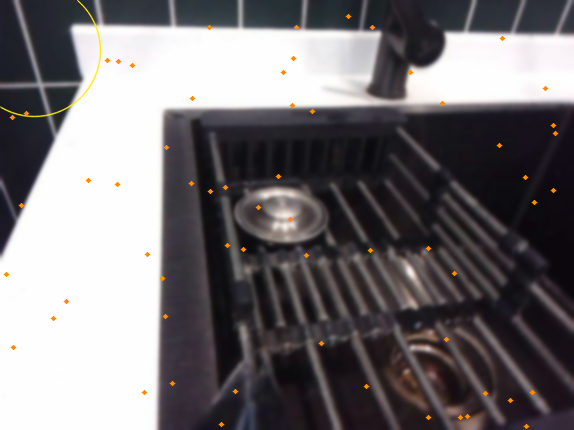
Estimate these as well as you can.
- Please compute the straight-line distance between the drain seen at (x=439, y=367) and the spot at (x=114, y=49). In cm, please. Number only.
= 51.1
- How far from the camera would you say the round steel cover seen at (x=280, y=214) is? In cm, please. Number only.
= 36.4
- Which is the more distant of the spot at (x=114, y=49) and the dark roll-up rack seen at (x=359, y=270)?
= spot at (x=114, y=49)
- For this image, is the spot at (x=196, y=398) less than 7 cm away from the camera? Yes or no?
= No.
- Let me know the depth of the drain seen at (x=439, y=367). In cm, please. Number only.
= 45.7
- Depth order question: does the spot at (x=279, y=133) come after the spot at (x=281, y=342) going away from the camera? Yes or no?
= Yes.
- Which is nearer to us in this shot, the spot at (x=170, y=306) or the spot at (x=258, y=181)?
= spot at (x=170, y=306)
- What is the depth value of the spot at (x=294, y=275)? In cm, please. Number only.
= 33.8
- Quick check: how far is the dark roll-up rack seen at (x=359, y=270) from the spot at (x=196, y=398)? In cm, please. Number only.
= 19.9
